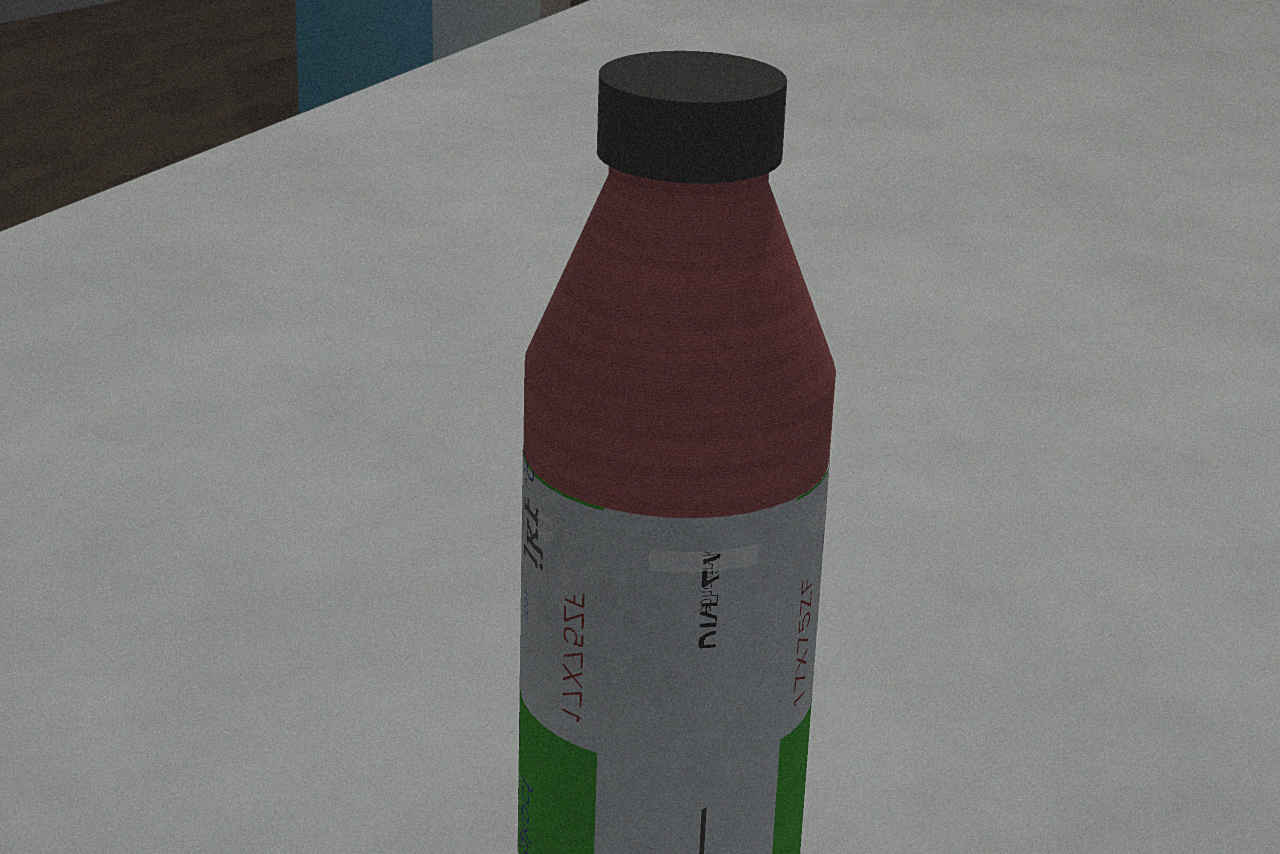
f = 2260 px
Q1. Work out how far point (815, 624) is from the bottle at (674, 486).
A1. approximately 0.048 meters

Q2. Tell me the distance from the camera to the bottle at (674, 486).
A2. approximately 0.360 meters

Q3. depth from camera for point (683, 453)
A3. approximately 0.357 meters

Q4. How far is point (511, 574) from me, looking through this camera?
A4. approximately 0.546 meters

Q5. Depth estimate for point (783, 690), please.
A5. approximately 0.385 meters

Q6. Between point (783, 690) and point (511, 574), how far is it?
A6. approximately 0.171 meters

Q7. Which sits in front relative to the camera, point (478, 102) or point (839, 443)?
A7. point (839, 443)

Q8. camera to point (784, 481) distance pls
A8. approximately 0.366 meters

